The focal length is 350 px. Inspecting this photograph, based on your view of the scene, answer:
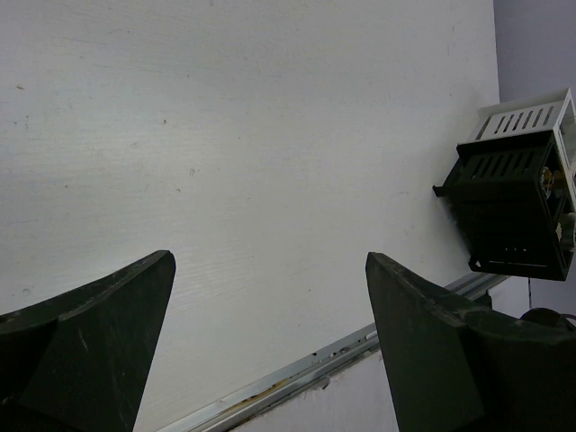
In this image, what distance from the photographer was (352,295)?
0.419 m

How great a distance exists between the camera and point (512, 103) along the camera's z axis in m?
0.579

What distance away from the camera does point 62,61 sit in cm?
24.0

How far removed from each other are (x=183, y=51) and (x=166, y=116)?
0.058 m

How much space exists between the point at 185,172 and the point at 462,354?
0.260 m

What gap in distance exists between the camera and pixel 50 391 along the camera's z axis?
7.2 cm

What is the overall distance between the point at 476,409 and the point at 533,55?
0.841m

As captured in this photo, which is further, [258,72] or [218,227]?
[258,72]

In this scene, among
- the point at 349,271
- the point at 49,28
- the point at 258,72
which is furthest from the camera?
the point at 349,271

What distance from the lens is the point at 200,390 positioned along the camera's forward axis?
0.992ft

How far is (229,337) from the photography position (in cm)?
31.9

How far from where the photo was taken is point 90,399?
0.086 m

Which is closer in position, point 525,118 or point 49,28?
point 49,28

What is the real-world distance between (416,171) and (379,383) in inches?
11.42

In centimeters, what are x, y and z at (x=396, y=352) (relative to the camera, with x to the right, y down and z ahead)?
(3.7, 4.3, 11.3)

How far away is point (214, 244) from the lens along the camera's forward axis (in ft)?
1.017

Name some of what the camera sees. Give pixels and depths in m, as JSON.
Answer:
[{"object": "table", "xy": [270, 108], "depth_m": 0.345}]

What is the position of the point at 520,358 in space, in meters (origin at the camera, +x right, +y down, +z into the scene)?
(0.037, 0.021, 0.054)
